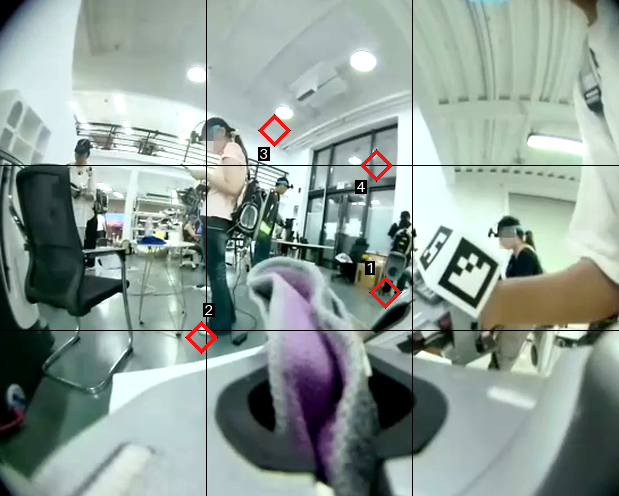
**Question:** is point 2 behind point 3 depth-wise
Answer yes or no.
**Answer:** no

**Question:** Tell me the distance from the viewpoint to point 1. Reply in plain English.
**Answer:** Depth: 10.4 feet.

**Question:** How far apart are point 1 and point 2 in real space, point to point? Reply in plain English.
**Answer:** About 10.3 feet apart.

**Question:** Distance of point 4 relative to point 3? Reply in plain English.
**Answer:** ~14.1 feet

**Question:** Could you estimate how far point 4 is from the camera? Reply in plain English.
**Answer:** 14.9 feet from the camera.

